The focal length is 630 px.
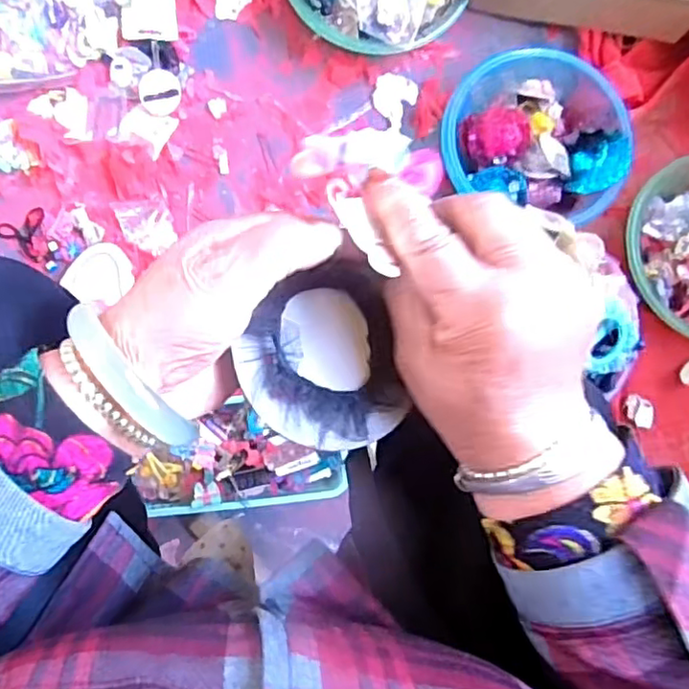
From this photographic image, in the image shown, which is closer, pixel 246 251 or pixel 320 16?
pixel 246 251

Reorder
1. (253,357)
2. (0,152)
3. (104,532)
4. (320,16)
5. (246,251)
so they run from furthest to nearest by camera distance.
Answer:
1. (320,16)
2. (0,152)
3. (104,532)
4. (253,357)
5. (246,251)

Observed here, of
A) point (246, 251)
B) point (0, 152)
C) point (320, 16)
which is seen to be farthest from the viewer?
point (320, 16)

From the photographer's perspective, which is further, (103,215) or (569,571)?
(103,215)

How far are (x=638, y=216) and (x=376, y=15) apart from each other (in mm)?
401

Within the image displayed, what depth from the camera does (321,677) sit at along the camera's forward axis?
0.766 ft

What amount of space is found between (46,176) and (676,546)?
0.748 meters

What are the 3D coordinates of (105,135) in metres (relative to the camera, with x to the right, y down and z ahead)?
(-0.308, -0.265, 0.770)

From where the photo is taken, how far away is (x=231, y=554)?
50.9cm

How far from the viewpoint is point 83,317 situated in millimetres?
243

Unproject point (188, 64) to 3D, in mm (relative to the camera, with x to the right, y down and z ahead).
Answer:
(-208, -360, 805)

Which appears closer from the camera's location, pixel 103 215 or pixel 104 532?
pixel 104 532

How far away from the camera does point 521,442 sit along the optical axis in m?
0.265

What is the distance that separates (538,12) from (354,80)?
26.7cm

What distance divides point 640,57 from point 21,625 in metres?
0.974

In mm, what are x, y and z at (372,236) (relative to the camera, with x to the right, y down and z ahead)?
(9, -44, 269)

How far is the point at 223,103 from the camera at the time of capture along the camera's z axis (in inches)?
32.33

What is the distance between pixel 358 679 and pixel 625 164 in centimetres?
75.2

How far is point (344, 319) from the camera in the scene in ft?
0.970

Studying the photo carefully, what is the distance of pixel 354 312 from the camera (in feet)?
0.972

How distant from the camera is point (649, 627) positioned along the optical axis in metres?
0.278

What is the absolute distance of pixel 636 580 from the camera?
27.0cm

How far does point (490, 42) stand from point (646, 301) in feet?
1.314
